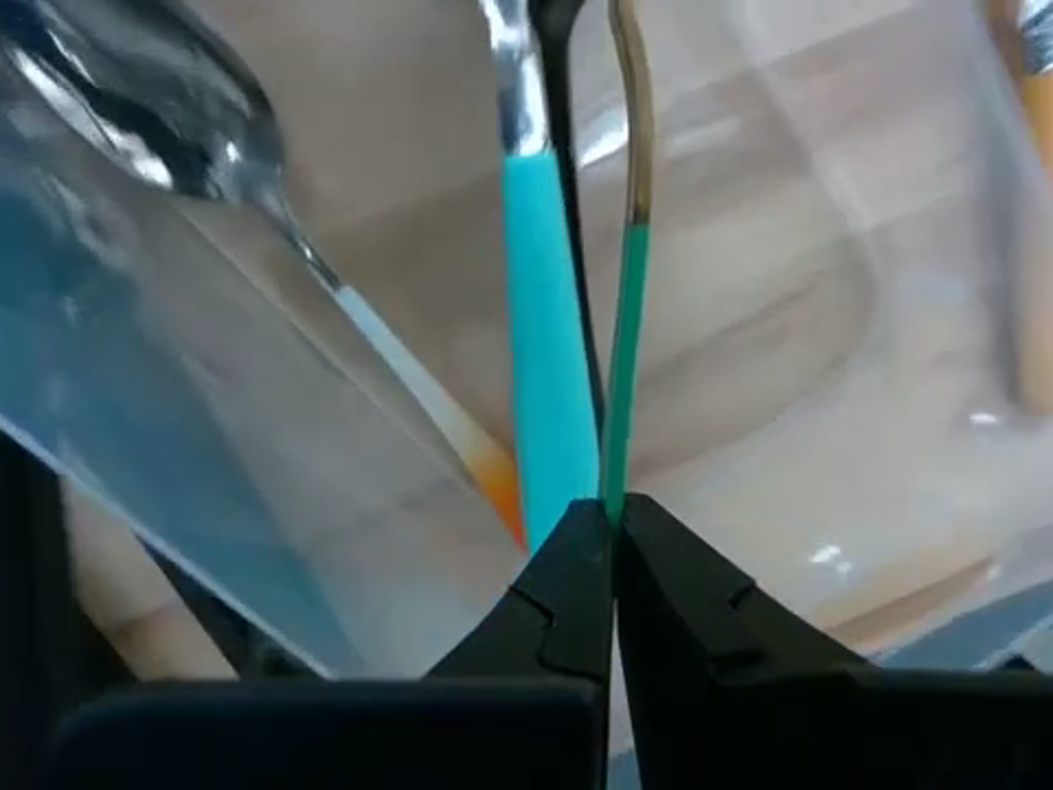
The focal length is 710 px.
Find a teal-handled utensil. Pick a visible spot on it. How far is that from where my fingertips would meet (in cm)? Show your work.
Where the fingertips would meet: at (602, 526), depth ~ 11.0 cm
Teal-handled utensil: at (553, 407), depth ~ 14.7 cm
Forward = object depth - fingertip depth = 14.7 - 11.0 = 3.7 cm
Right of the fingertips ~ -0.7 cm
Down from the fingertips ~ -1.8 cm
Total distance = sqrt(forward**2 + right**2 + down**2) = sqrt(3.7**2 + (-0.7)**2 + (-1.8)**2) = 4.2 cm
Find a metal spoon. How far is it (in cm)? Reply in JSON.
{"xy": [123, 62], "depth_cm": 13.5}
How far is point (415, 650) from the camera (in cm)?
20.3
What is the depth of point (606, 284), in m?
0.172
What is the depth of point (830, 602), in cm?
22.3
